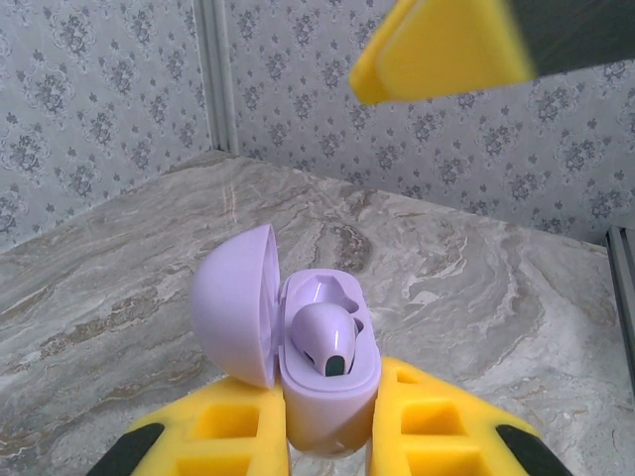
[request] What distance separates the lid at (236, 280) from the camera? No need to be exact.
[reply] The depth of the lid at (236, 280) is 7 cm.
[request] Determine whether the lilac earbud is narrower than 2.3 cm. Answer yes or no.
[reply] Yes
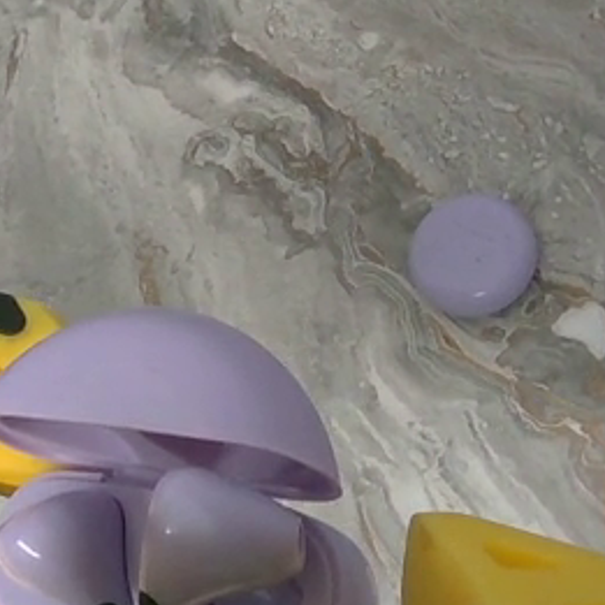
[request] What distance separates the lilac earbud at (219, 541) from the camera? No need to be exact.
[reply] The depth of the lilac earbud at (219, 541) is 9 cm.
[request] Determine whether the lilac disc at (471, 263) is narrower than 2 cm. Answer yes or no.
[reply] No
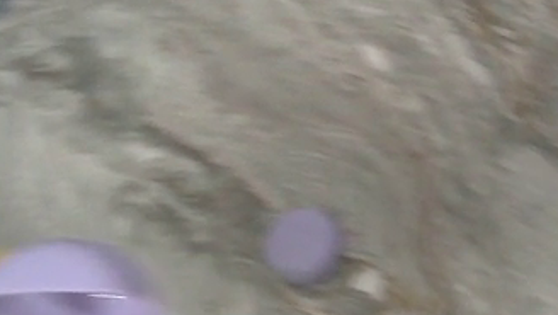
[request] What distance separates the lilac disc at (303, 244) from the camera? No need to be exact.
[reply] The depth of the lilac disc at (303, 244) is 41 cm.
